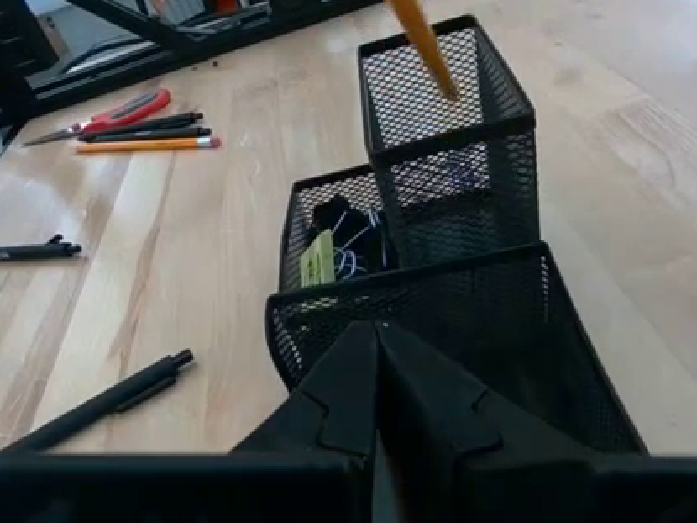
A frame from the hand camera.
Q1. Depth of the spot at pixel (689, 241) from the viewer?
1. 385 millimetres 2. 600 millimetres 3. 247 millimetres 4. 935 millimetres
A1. 3

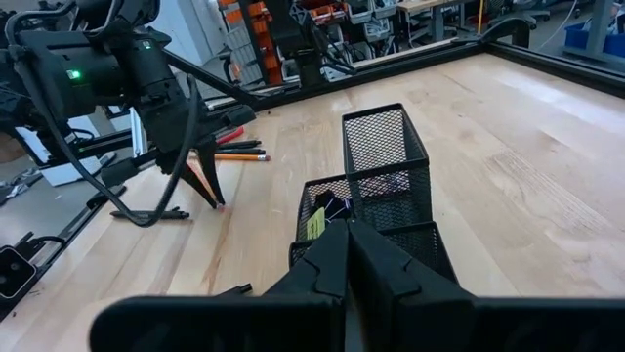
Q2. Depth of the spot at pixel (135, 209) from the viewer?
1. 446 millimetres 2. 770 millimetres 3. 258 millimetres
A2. 1

